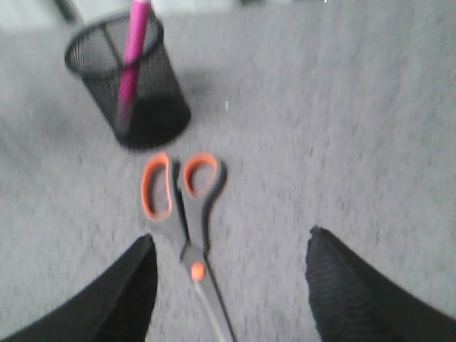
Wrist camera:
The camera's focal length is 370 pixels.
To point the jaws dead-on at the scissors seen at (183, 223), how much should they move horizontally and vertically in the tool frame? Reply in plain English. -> To center the scissors seen at (183, 223) on the tool axis, the gripper moves 3.9 cm left and 8.0 cm down.
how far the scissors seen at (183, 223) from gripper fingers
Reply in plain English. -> The scissors seen at (183, 223) is located 18.2 cm from the end effector's fingertips.
